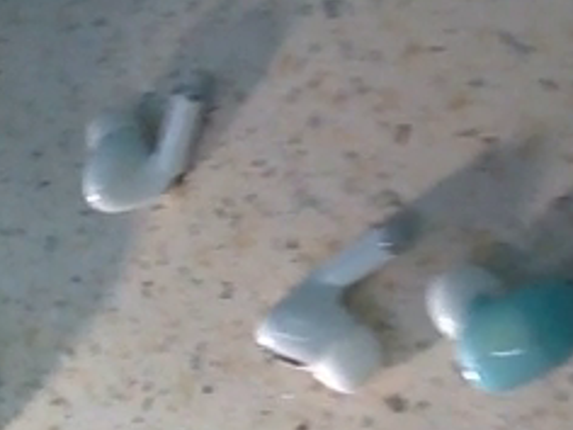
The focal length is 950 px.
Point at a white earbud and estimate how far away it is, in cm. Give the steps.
Pixel: (129, 168)
Edges: (84, 179), (201, 125)
Size in the image = √((201 − 84)² + (179 − 125)²) = 129 px
True size ≈ 2.7 cm
Distance from the camera = focal length × true size / size in the image = 950 × 2.7 / 129 = 19.9 cm
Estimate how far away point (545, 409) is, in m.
0.155
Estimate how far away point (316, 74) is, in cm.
18.1
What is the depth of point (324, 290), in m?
0.172
